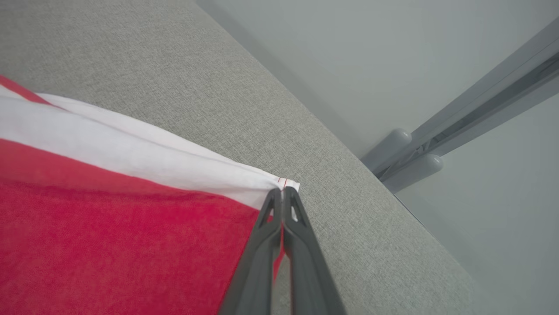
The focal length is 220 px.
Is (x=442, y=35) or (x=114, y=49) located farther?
(x=442, y=35)

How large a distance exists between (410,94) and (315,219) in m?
0.281

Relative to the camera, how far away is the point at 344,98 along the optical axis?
16.91 inches

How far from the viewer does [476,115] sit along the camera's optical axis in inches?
11.83

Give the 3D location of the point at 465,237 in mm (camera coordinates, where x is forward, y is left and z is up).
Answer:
(411, -370, -159)

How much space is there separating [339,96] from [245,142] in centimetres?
29.7

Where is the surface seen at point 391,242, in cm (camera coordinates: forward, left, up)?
(21.1, -11.2, -8.4)

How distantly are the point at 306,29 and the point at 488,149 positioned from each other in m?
0.358

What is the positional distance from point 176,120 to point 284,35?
342mm

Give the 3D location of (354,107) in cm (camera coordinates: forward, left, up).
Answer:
(42.6, -15.2, 9.9)

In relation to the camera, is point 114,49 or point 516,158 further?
point 516,158

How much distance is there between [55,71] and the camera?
17.9 cm

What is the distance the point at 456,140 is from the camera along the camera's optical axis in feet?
1.106

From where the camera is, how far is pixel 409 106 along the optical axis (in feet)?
1.160

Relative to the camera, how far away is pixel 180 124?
0.193 metres

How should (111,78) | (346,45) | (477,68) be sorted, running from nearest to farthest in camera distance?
(111,78) → (477,68) → (346,45)

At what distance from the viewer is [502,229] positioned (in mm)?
350

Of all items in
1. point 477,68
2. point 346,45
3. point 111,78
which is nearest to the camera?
point 111,78

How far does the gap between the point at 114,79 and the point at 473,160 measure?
491 millimetres

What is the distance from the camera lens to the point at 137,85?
199mm

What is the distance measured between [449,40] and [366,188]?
231mm

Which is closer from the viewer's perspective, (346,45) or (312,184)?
(312,184)

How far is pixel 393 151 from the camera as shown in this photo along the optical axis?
42.5 cm
